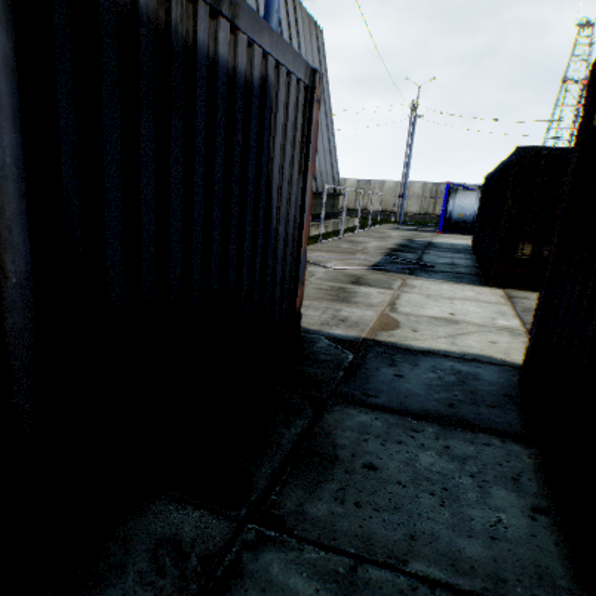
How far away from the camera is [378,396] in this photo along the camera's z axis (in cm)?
451

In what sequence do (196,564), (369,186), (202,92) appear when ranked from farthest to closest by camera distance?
(369,186), (202,92), (196,564)

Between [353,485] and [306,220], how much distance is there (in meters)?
3.16

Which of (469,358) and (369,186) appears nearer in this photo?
(469,358)

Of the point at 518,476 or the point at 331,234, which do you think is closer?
the point at 518,476

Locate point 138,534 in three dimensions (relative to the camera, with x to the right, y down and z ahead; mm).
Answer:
(-844, 1254, 2348)

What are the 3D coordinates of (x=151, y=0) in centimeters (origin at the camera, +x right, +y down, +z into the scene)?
(-74, -147, 240)

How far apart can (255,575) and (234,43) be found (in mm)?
3307

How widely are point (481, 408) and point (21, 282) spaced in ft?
13.1

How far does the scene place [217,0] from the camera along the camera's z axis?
3.00 metres

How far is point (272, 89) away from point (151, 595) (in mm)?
3731

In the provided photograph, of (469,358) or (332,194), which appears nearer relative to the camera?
(469,358)

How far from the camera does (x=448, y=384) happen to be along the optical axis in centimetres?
499

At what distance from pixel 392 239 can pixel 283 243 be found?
63.2ft

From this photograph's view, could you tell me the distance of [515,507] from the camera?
300 cm

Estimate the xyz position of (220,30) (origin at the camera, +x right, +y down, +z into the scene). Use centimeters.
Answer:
(-51, -169, 311)

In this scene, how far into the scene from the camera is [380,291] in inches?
389

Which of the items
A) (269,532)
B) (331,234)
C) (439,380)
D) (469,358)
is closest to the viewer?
(269,532)

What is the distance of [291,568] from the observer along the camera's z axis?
7.41 feet

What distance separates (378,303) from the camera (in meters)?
8.71

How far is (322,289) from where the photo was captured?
9565 mm

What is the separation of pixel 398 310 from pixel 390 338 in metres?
1.83

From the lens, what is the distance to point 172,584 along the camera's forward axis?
2061 mm
